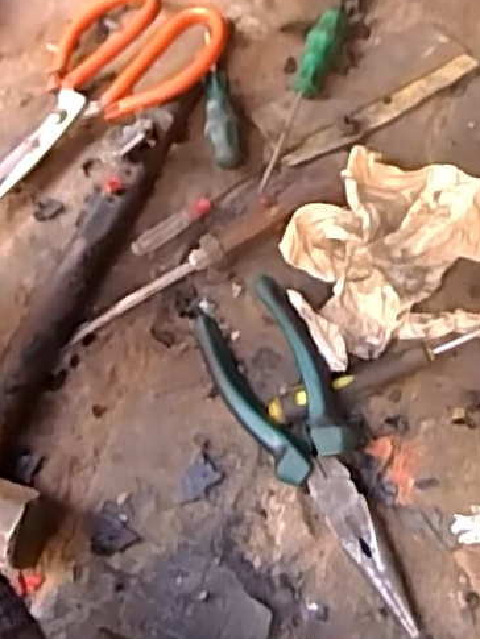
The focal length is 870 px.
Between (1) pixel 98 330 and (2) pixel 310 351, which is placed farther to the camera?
(1) pixel 98 330

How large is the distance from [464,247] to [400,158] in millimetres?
81

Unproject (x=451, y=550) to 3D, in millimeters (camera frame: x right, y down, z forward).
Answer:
(100, 109, 405)

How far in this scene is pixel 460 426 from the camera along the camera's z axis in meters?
0.43

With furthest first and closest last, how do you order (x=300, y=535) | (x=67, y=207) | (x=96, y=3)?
1. (x=96, y=3)
2. (x=67, y=207)
3. (x=300, y=535)

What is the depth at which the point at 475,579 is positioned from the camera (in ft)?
1.30

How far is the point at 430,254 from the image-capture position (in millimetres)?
466

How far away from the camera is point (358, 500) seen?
0.41m

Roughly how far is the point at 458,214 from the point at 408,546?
0.18 metres

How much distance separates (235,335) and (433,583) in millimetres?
168

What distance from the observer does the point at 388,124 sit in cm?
53.2

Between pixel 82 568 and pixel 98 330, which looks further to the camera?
pixel 98 330

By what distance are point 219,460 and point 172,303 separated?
10.0 cm

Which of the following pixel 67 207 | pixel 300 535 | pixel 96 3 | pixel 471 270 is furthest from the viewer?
pixel 96 3

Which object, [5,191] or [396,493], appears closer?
[396,493]

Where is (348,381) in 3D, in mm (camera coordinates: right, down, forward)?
(56, 32, 441)

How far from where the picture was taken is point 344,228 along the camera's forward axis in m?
0.47

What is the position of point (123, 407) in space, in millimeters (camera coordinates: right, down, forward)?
(-62, 47, 468)

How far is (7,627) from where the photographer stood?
290 millimetres

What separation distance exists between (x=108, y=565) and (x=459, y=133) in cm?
31.8

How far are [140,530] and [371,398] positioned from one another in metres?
0.13

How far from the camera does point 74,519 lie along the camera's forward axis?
438mm

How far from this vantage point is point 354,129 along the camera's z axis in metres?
0.53
